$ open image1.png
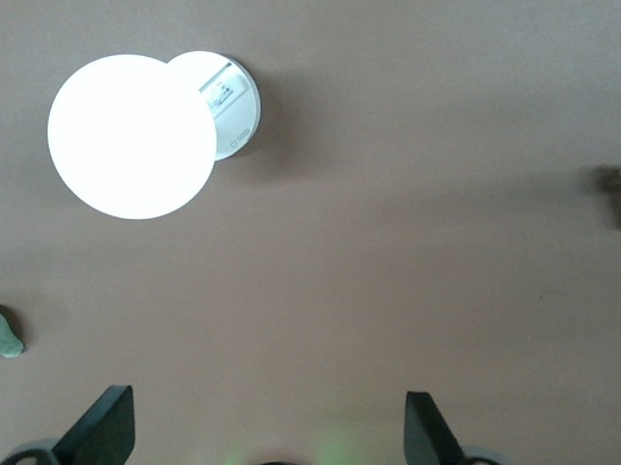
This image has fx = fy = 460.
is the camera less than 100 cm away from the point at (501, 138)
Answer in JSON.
{"result": true}
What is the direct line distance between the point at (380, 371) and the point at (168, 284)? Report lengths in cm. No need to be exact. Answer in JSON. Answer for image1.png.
{"result_cm": 32}
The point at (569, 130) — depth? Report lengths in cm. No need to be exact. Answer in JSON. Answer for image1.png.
{"result_cm": 54}
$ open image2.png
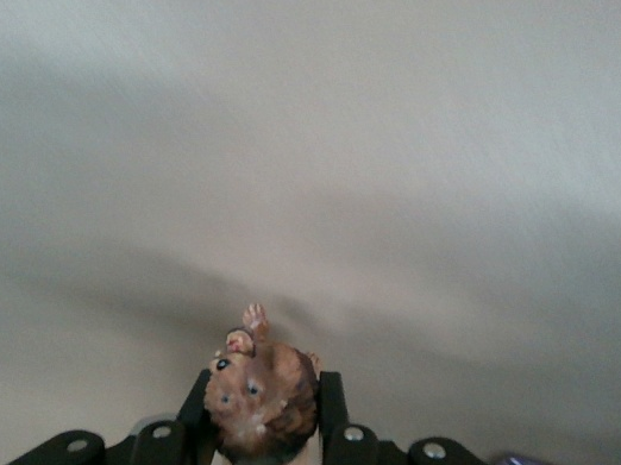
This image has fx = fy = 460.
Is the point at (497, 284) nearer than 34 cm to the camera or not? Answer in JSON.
{"result": true}
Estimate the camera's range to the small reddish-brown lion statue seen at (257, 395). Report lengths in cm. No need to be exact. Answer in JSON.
{"result_cm": 12}
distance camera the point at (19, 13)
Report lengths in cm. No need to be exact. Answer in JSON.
{"result_cm": 18}
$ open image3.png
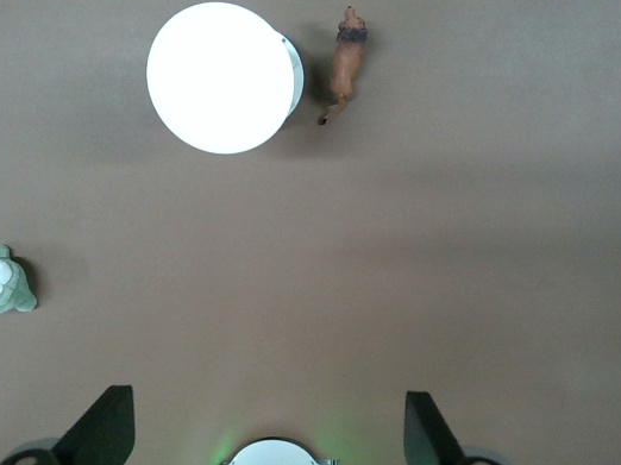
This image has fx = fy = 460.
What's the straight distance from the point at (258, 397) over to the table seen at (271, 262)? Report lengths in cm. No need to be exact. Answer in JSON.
{"result_cm": 22}
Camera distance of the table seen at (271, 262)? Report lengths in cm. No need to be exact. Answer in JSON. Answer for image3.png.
{"result_cm": 64}
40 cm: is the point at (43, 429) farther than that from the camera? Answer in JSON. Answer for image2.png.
{"result": false}
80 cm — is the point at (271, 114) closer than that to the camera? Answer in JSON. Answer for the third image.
{"result": true}
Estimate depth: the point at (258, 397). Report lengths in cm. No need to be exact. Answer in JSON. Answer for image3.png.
{"result_cm": 70}
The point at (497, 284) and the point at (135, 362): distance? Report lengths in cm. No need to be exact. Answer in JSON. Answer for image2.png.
{"result_cm": 17}
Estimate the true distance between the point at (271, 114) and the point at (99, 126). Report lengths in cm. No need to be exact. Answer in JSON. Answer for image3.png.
{"result_cm": 32}
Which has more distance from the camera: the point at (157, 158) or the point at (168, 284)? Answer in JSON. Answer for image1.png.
{"result": "point at (168, 284)"}
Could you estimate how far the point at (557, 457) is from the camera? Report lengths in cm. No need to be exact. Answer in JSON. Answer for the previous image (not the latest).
{"result_cm": 23}
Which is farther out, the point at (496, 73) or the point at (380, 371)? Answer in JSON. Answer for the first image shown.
{"result": "point at (380, 371)"}
